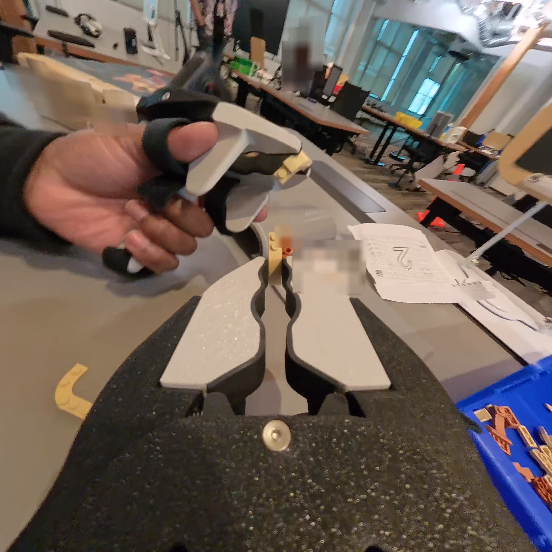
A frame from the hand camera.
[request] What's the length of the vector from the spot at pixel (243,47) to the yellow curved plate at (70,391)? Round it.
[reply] I get 256 in.
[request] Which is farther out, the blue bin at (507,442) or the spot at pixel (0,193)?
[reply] The blue bin at (507,442), it's more distant.
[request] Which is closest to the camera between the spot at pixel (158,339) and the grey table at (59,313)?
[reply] Looks like the spot at pixel (158,339).
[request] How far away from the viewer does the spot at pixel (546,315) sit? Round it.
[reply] 87 in or so.
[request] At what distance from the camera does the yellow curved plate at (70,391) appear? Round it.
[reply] About 6 in from the camera.
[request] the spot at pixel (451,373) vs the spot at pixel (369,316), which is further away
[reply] The spot at pixel (451,373), by depth.
